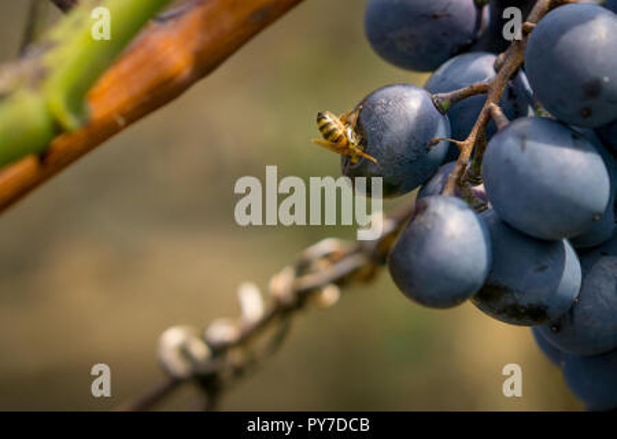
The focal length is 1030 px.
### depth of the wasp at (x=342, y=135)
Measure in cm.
That's 14.4 cm.

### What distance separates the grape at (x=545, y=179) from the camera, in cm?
Roughly 12.9 cm from the viewpoint.

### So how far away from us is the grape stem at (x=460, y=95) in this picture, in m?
Estimated at 0.142 m.

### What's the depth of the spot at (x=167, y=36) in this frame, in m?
About 0.132 m from the camera.

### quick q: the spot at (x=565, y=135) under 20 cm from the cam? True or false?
true

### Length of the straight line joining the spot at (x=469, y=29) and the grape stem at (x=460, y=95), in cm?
Just about 2.1 cm.

